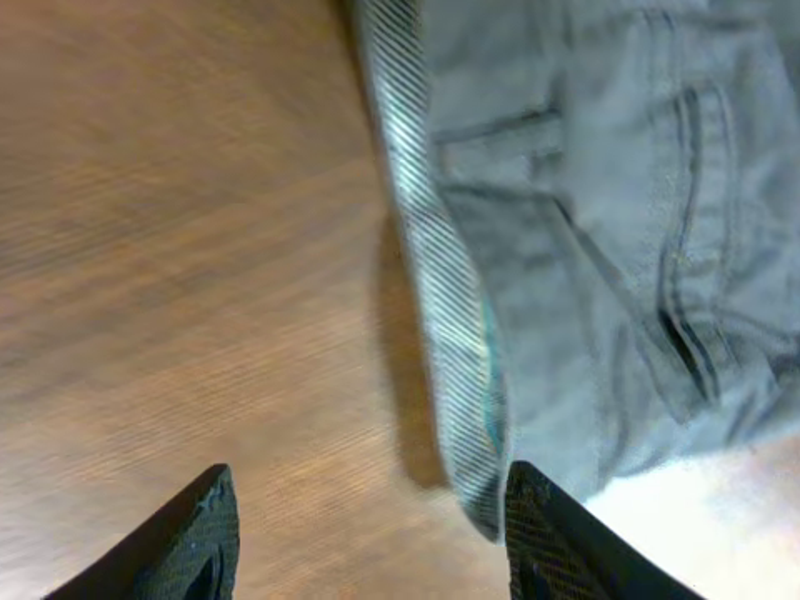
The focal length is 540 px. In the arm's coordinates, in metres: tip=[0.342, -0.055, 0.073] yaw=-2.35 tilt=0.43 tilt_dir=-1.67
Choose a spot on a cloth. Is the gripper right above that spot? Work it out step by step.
Cloth: pixel (645, 144)
Going straight down, the gripper lands at: (282, 356)
Offset right in the picture ≈ 0.144 m
Offset up in the picture ≈ 0.072 m
Picture right, in the arm's axes = (cos(yaw), sin(yaw)) = (cos(-2.35), sin(-2.35)) = (-0.703, -0.711)
Picture up, in the arm's axes = (-sin(yaw), cos(yaw)) = (0.711, -0.703)
Move = offset right × picture right + offset up × picture up = 0.144 × (-0.703, -0.711) + 0.072 × (0.711, -0.703) = (-0.050, -0.153) m
New position = tip + move = (0.342, -0.055) + (-0.050, -0.153) = (0.292, -0.208) m
Distance to move = √((-0.050)² + (-0.153)²) = 0.161 m
Lined up (within 0.02 m)? 0.161 ≥ 0.02, so no
